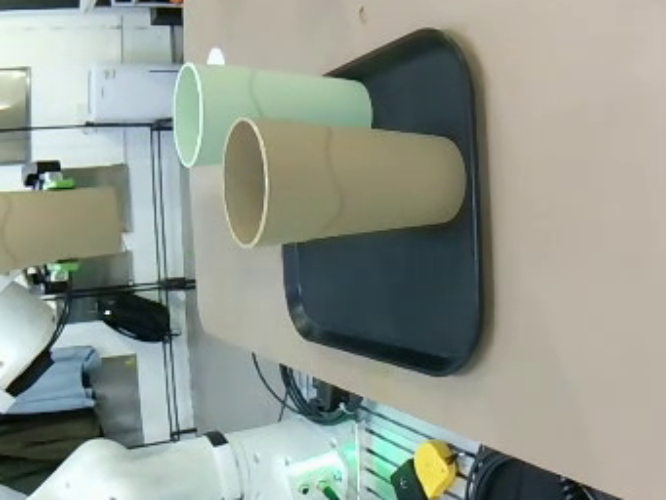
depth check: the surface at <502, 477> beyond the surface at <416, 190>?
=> yes
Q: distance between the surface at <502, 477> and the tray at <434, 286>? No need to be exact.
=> 10 inches
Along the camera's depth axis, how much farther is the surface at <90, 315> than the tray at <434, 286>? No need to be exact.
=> 140 inches
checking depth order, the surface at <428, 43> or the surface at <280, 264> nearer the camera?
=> the surface at <428, 43>
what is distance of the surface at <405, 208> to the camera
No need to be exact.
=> 19 inches
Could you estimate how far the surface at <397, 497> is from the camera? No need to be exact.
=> 34 inches
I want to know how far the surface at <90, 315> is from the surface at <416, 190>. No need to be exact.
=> 156 inches
